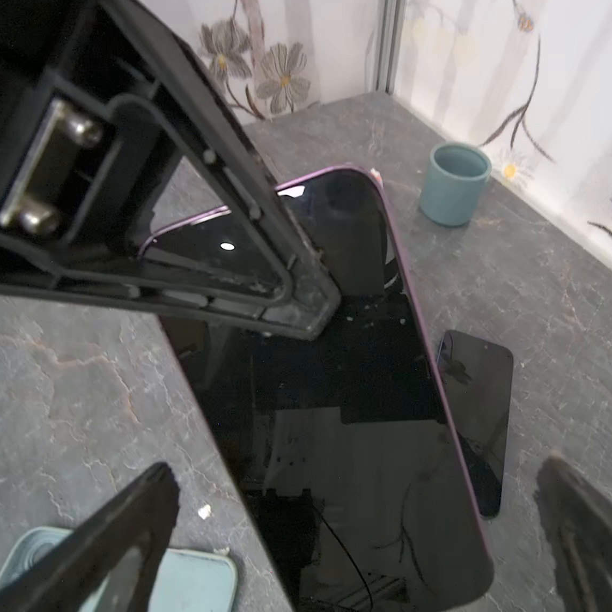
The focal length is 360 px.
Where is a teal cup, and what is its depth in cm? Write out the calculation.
Location: (447, 206)
Endpoints: (426, 178), (482, 191)
Size in the image = sqrt((482 - 426)^2 + (191 - 178)^2) = 57 px
Real size ≈ 6.7 cm
Distance = focal length * real size / size in the image = 360 * 6.7 / 57 = 42.3 cm
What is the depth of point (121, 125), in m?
0.077
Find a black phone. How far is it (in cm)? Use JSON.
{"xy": [476, 362], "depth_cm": 35.4}
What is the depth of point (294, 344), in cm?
10.7
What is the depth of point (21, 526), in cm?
25.8
